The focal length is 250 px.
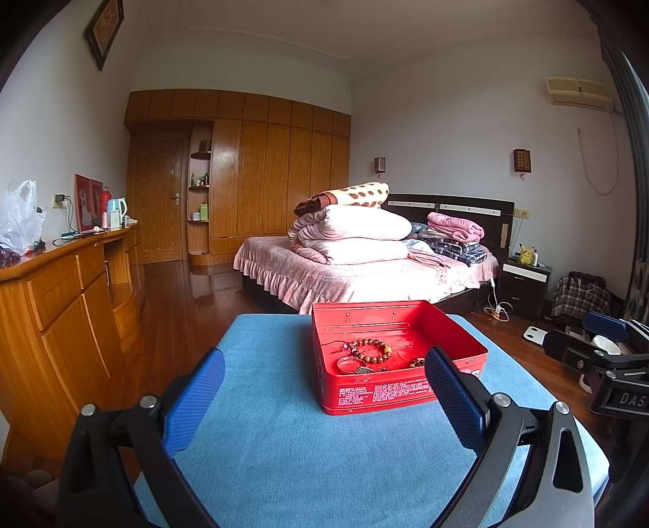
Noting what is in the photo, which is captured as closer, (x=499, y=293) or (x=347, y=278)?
(x=347, y=278)

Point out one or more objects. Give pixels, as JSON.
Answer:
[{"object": "long sideboard", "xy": [61, 304]}]

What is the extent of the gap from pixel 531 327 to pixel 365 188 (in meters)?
1.719

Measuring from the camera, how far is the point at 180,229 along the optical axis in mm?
3246

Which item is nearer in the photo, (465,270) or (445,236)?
(465,270)

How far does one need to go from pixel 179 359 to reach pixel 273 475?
49.18 inches

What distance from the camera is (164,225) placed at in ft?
10.176

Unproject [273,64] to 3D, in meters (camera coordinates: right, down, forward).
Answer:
(-0.791, -3.294, 2.773)

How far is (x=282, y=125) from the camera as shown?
10.453ft

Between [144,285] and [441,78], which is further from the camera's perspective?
[441,78]

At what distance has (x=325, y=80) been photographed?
3283 millimetres

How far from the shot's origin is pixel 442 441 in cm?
22.4

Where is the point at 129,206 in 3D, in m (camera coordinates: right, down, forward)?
(-2.874, -1.037, 2.740)

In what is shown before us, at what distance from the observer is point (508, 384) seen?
303mm

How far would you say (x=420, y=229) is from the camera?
2454 millimetres

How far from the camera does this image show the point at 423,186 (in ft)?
9.296

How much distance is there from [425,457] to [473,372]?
0.501 feet

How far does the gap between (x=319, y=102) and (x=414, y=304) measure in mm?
4087
